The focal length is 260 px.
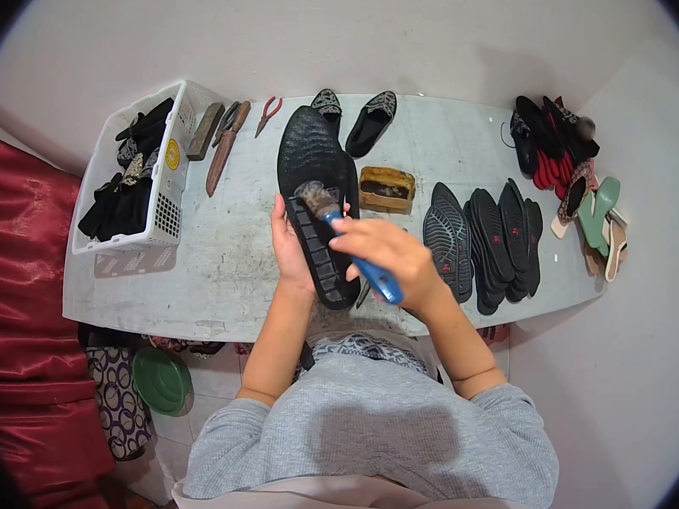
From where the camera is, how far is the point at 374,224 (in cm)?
23.2

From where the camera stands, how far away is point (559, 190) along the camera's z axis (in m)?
0.578

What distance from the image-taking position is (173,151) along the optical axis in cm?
52.8

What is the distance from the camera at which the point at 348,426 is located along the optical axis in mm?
202

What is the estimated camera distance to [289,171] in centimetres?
28.1

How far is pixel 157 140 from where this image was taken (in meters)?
0.548

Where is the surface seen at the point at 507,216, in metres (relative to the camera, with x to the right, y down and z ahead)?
(0.408, -0.091, 0.536)

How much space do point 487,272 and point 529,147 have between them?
454 millimetres

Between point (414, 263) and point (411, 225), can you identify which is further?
point (411, 225)

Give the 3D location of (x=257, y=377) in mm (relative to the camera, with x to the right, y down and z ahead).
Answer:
(-114, 170, 322)

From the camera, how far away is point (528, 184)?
0.610m

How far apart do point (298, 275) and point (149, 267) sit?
53.7 cm

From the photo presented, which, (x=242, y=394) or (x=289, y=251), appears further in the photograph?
(x=242, y=394)

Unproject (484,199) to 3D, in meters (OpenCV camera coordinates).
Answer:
(0.351, -0.134, 0.555)

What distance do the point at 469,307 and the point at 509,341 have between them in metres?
1.007

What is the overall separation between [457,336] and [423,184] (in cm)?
43.2

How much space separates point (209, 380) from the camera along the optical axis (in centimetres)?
117.9

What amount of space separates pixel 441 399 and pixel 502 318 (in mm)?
423

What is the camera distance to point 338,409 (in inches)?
8.67

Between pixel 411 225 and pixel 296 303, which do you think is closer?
pixel 296 303

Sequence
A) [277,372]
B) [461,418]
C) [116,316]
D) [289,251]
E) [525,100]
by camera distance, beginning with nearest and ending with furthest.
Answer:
[461,418] < [289,251] < [277,372] < [116,316] < [525,100]

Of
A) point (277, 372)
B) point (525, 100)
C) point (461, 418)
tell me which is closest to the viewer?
point (461, 418)

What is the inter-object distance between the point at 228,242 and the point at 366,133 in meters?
0.434
